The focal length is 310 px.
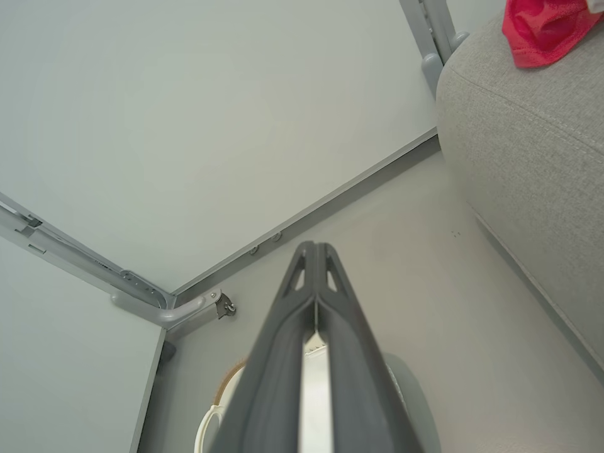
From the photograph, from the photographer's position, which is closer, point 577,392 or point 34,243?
point 577,392

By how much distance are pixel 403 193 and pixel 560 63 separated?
1.701ft

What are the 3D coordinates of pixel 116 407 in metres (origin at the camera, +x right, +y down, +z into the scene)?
(-0.414, 0.404, 0.677)

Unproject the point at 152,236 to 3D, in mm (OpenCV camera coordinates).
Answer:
(-411, 29, 850)

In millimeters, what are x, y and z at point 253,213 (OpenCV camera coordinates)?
(-130, -34, 836)

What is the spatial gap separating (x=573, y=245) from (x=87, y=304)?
908 mm

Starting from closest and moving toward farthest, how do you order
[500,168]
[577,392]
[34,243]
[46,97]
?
1. [500,168]
2. [577,392]
3. [46,97]
4. [34,243]

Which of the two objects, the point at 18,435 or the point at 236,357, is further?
the point at 236,357

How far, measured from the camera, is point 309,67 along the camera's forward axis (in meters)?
0.625

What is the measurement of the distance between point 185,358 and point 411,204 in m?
0.750

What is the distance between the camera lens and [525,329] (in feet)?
1.434

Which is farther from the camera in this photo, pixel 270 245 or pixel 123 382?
pixel 270 245

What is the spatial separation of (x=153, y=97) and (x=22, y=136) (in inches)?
12.02

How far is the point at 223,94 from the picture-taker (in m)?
0.645

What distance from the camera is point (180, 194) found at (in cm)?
77.9

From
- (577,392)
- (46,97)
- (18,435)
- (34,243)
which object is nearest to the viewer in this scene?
(577,392)

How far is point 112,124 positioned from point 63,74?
0.119 metres

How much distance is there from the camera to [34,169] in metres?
0.698

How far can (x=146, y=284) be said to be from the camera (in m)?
0.951

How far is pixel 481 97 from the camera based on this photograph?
12.62 inches

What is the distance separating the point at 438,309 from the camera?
1.751 ft

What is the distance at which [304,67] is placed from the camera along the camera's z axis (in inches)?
24.65

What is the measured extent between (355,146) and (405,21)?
0.268m
